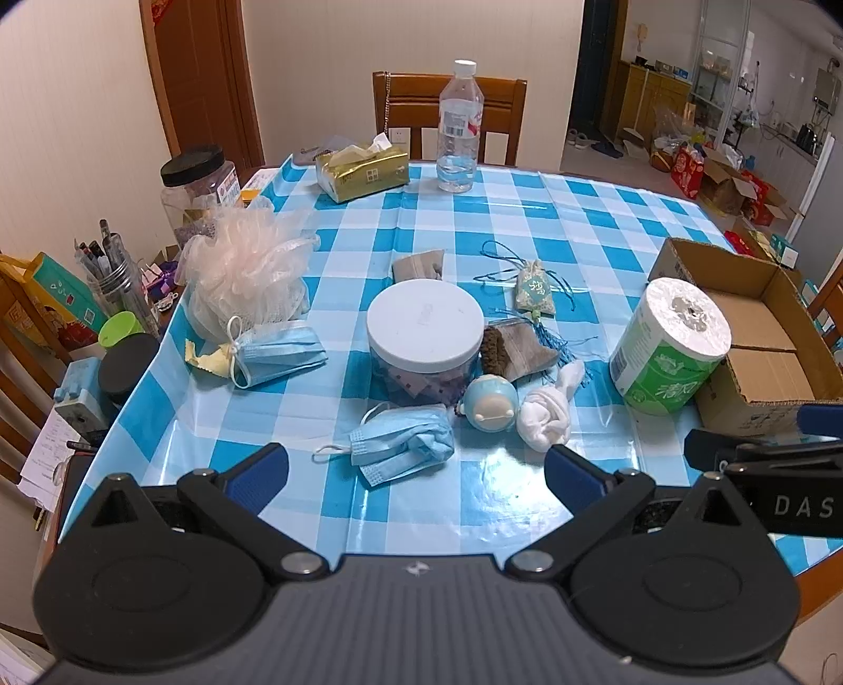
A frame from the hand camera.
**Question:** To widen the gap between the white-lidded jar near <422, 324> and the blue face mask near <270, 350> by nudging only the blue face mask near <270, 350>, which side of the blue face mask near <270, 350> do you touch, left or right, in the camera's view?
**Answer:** right

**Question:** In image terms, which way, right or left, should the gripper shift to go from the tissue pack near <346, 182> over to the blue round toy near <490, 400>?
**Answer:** right

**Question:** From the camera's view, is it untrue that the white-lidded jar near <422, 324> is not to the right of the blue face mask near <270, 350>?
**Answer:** yes

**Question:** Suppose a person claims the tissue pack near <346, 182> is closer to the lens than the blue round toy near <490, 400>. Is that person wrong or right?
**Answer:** wrong

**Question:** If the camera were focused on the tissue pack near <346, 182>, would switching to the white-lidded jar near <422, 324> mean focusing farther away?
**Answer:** no

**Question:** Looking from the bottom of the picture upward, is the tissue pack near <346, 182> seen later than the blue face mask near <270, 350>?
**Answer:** yes

